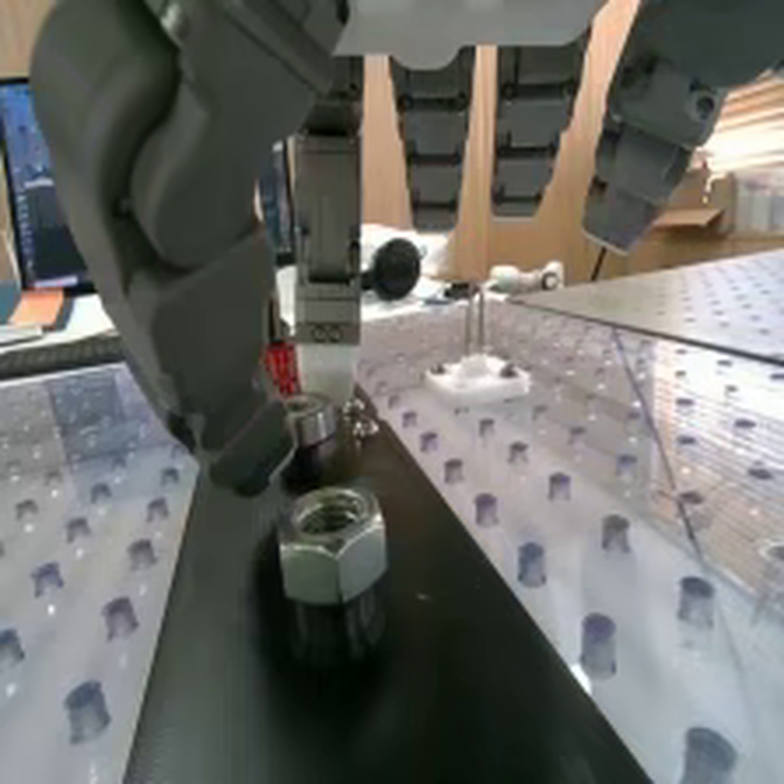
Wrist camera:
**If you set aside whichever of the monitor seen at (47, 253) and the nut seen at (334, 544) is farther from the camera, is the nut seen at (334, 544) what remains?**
yes

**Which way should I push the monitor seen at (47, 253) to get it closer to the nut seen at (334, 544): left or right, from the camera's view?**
right

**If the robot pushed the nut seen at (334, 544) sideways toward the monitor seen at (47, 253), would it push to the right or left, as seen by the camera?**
left

